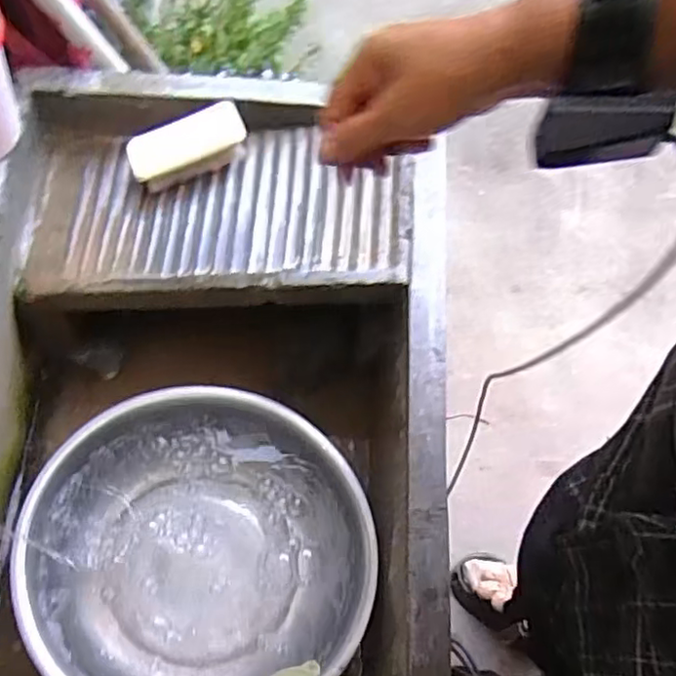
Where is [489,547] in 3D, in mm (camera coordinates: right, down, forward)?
(293, 428, 1232)

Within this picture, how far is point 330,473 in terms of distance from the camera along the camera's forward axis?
0.692 meters

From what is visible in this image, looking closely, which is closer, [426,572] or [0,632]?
[426,572]

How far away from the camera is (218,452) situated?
696 mm

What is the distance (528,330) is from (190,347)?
0.920 metres

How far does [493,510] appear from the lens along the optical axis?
128.9 cm

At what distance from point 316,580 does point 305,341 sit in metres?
0.358

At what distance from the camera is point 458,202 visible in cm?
168.8

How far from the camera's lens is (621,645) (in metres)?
0.297

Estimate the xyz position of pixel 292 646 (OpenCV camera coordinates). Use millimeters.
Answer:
(-47, 322, 589)

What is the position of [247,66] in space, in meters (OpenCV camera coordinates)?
(-0.196, -0.502, 1.341)

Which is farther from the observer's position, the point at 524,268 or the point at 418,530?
the point at 524,268

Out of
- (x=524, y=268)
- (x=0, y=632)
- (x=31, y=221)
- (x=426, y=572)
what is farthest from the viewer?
(x=524, y=268)

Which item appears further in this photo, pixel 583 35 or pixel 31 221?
pixel 31 221

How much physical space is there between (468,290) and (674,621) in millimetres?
1391

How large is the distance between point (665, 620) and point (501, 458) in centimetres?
114.3

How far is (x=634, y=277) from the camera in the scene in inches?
65.70

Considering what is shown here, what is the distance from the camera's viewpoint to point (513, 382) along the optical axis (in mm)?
1475

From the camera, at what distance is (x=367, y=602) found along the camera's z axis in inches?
24.79

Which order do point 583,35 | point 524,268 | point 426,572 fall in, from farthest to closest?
point 524,268 → point 426,572 → point 583,35

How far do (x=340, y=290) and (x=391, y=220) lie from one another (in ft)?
0.292

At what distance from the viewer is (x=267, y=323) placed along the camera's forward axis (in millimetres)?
870

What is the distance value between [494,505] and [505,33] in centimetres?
103.9
